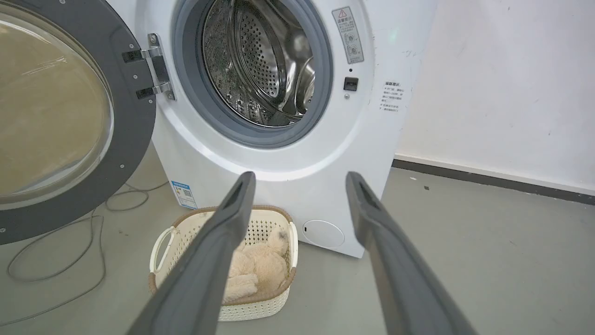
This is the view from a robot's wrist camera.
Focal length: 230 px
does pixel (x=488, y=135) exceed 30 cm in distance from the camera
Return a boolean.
true
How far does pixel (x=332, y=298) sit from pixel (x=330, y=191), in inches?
around 10.8 in
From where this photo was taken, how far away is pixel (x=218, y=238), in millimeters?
around 75 mm
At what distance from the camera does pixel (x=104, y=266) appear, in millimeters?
around 619 mm
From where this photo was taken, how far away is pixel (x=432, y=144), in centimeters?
around 88.1 cm
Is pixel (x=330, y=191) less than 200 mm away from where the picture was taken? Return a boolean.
false
